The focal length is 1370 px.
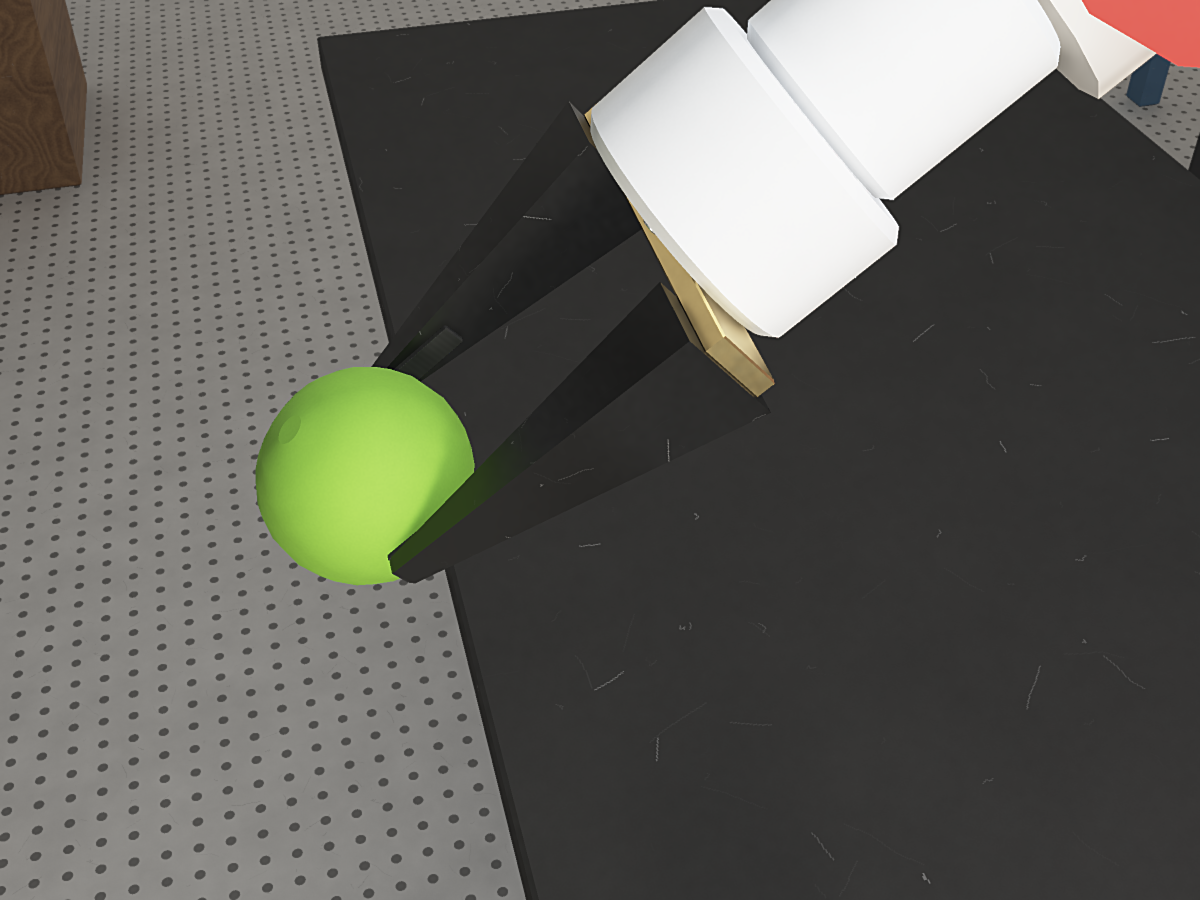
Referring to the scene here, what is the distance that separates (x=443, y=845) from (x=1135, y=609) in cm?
76.3

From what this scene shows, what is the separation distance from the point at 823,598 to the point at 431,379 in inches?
9.79

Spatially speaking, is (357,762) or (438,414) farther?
(357,762)

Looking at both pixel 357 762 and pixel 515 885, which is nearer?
pixel 515 885

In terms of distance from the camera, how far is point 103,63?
8.012 ft

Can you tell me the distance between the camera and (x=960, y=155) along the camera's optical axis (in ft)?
3.015

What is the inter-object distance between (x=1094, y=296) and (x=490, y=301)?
0.510 meters

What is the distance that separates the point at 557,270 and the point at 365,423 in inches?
2.95

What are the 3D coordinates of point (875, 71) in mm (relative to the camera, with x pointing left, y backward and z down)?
(-62, -307, -85)

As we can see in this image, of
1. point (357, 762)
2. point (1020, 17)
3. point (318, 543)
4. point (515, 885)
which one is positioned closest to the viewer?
point (1020, 17)

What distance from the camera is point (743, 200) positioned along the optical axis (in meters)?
0.310

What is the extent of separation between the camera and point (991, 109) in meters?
0.320

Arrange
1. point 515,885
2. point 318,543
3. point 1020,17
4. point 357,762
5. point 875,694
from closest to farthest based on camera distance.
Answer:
point 1020,17, point 318,543, point 875,694, point 515,885, point 357,762

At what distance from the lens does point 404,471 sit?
1.159 ft

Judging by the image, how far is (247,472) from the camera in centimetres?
159.1

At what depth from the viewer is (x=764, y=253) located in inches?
12.43

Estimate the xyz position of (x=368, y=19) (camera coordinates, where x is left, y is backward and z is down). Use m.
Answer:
(0.437, -2.585, -0.812)

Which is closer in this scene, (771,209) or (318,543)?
(771,209)

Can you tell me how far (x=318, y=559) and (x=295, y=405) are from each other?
4.2cm

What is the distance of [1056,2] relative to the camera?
29.0 cm

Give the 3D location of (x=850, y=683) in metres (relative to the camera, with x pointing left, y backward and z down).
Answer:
(-0.104, -0.570, 0.097)

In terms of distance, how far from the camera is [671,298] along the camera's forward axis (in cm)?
31.8

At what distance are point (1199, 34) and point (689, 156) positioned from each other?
0.111 metres
